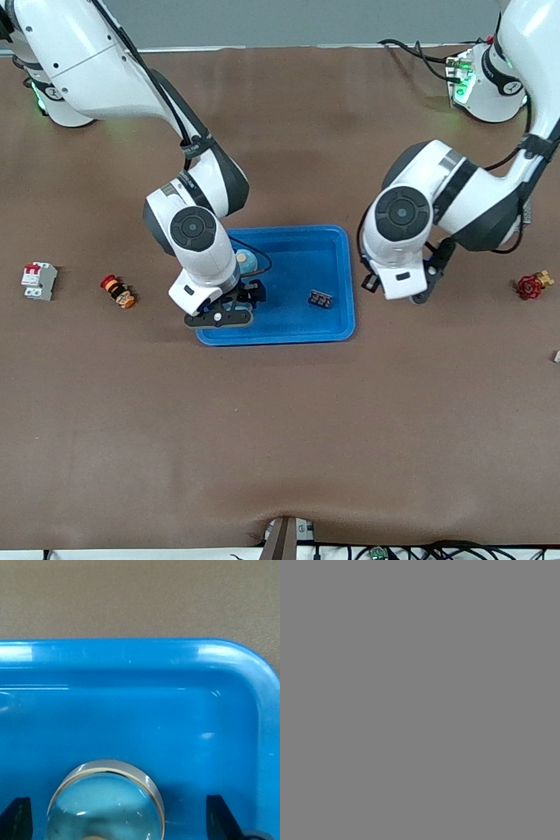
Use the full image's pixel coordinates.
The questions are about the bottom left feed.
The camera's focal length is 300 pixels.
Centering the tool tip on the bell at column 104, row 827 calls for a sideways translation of 5 mm left.
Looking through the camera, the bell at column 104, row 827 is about 135 mm away.
